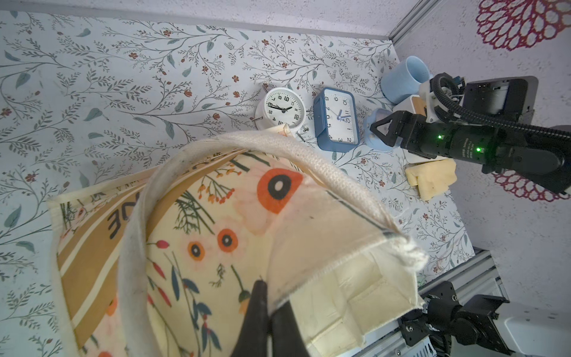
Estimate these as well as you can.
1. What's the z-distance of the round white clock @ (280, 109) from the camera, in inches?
about 16.7 in
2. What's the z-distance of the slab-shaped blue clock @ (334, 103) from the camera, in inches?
about 19.5 in
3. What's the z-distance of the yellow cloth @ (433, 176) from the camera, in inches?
about 22.3 in
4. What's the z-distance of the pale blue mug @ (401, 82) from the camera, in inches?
about 22.1 in
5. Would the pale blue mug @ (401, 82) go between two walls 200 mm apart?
yes
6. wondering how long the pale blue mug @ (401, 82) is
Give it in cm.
about 14.6 cm
